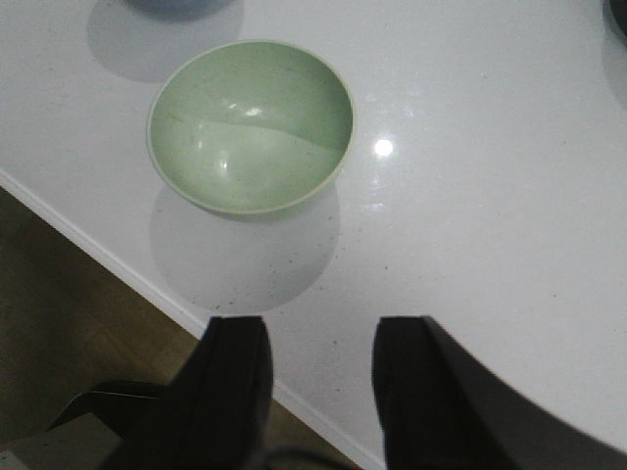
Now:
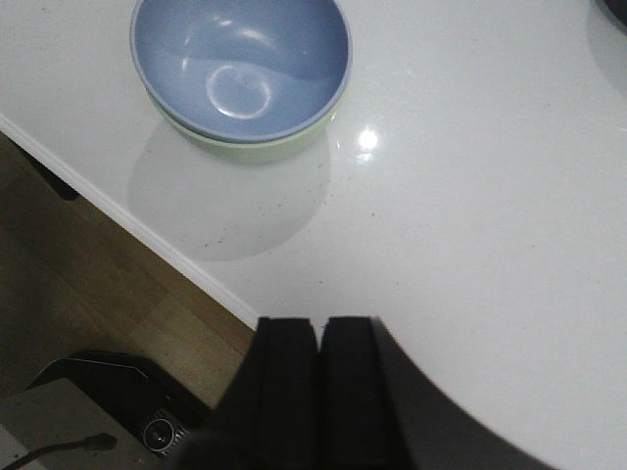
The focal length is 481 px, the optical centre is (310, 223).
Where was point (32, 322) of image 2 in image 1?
[57, 354]
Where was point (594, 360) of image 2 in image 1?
[620, 415]
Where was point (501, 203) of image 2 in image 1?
[516, 249]
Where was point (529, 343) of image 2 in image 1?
[552, 399]
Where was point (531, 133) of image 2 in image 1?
[544, 174]
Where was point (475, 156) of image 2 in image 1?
[487, 200]
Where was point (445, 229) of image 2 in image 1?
[459, 280]
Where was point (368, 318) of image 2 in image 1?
on the gripper
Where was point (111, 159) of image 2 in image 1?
[122, 221]
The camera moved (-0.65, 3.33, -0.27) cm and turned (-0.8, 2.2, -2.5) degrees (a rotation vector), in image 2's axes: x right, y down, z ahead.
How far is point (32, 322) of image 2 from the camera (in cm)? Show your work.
Same point in image 1: (57, 354)
Lens distortion: small
With the camera's turn undone = (57, 354) rotated by (0.8, -2.2, 2.5) degrees = (28, 338)
Shift in y = 338 - 322 = 16 px
Pixels from centre = 338 - 223 = 115 px
Depth = (focal length * move down - pixels from centre * move ahead) / shift = (481 * 3.33 - 115 * (-0.27)) / 16 = (1601.73 - (-31.05)) / 16 = 1632.78 / 16 = 102.0 cm
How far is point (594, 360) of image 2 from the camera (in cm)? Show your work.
Same point in image 1: (620, 415)
Lens distortion: small
With the camera's turn undone = (620, 415) rotated by (0.8, -2.2, 2.5) degrees = (585, 415)
Shift in y = 415 - 360 = 55 px
Pixels from centre = 415 - 223 = 192 px
Depth = (focal length * move down - pixels from centre * move ahead) / shift = (481 * 3.33 - 192 * (-0.27)) / 55 = (1601.73 - (-51.84)) / 55 = 1653.57 / 55 = 30.1 cm
